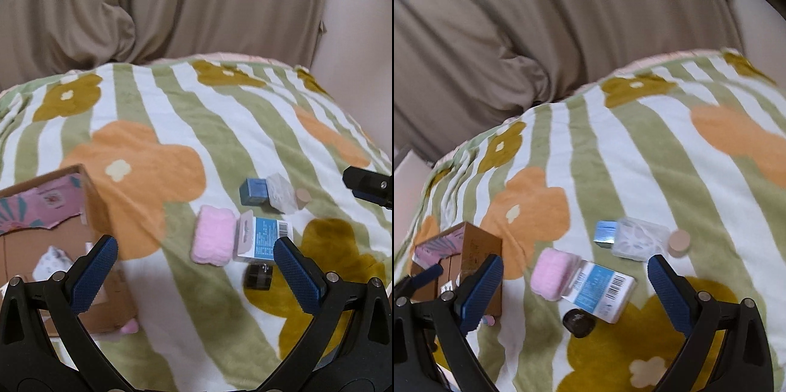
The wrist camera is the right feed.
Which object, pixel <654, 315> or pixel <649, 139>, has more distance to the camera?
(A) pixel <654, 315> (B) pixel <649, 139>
B

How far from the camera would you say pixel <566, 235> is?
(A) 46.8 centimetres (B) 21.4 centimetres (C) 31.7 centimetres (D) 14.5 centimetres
C

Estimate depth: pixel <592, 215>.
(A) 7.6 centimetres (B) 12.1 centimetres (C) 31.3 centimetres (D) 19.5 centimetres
C

